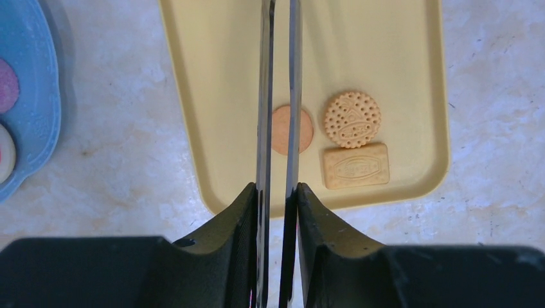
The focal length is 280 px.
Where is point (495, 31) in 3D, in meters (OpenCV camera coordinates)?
(0.182, -0.102, 0.229)

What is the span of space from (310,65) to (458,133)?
14.5cm

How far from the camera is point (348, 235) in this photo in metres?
0.080

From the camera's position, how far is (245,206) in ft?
0.353

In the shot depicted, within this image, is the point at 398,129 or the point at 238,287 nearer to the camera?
the point at 238,287

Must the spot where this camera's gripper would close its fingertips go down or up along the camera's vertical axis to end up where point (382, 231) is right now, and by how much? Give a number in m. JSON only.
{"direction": "down", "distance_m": 0.055}

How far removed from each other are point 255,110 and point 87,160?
0.170 metres

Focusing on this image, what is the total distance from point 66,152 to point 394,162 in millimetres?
310

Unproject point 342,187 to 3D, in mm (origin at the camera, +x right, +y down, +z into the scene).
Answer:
(58, 30, 248)

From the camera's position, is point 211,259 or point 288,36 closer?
point 211,259

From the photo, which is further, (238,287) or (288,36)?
(288,36)

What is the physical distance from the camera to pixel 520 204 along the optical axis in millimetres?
253

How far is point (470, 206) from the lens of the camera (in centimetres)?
25.6

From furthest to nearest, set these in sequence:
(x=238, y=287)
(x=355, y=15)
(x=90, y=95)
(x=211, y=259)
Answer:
(x=90, y=95) → (x=355, y=15) → (x=238, y=287) → (x=211, y=259)

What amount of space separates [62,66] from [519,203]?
17.26 inches

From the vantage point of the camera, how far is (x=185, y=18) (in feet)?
0.772

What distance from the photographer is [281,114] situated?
0.789 feet

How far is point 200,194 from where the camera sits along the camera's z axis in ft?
0.838

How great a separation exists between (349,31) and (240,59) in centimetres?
9.5

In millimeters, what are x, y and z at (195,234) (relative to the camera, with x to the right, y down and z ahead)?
(-24, 24, 82)

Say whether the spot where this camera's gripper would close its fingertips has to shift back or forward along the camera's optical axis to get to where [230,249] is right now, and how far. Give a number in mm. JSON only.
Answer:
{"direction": "back", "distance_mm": 83}

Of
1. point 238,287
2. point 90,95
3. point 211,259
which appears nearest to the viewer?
point 211,259

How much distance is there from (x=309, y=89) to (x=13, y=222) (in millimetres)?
326

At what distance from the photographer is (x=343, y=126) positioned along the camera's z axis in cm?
23.5

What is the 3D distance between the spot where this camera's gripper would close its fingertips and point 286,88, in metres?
0.120

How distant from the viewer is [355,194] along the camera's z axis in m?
0.255

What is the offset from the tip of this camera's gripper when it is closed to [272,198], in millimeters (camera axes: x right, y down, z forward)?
(-4, 22, 110)
